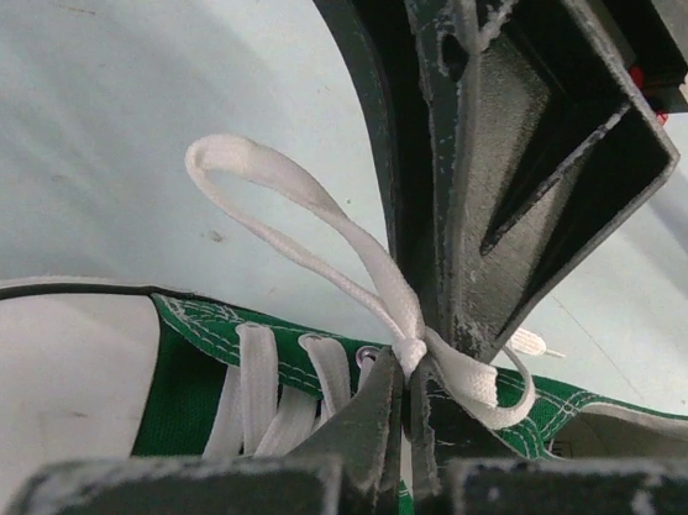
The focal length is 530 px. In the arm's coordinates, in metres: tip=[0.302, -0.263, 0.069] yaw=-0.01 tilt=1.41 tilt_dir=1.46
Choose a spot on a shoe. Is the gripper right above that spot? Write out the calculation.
Shoe: pixel (54, 369)
Where the gripper would land: (408, 360)
Error right in the picture ≈ -0.083 m
Error up in the picture ≈ -0.011 m
Picture right, in the arm's axes = (cos(yaw), sin(yaw)) = (cos(-0.01), sin(-0.01)) = (1.000, -0.010)
Picture up, in the arm's axes = (-sin(yaw), cos(yaw)) = (0.010, 1.000)
Move = error right × picture right + error up × picture up = -0.083 × (1.000, -0.010) + (-0.011) × (0.010, 1.000) = (-0.083, -0.010) m
New position = tip + move = (0.302, -0.263) + (-0.083, -0.010) = (0.219, -0.273) m
Distance to move = √((-0.083)² + (-0.010)²) = 0.084 m
Lined up (within 0.02 m)? 0.084 ≥ 0.02, so no
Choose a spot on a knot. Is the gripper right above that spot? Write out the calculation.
Knot: pixel (411, 348)
Where the gripper would land: (408, 360)
Error right in the picture ≈ -0.008 m
Error up in the picture ≈ -0.004 m
Picture right, in the arm's axes = (cos(yaw), sin(yaw)) = (cos(-0.01), sin(-0.01)) = (1.000, -0.010)
Picture up, in the arm's axes = (-sin(yaw), cos(yaw)) = (0.010, 1.000)
Move = error right × picture right + error up × picture up = -0.008 × (1.000, -0.010) + (-0.004) × (0.010, 1.000) = (-0.008, -0.004) m
New position = tip + move = (0.302, -0.263) + (-0.008, -0.004) = (0.294, -0.267) m
Distance to move = √((-0.008)² + (-0.004)²) = 0.009 m
Lined up (within 0.02 m)? 0.009 < 0.02, so yes
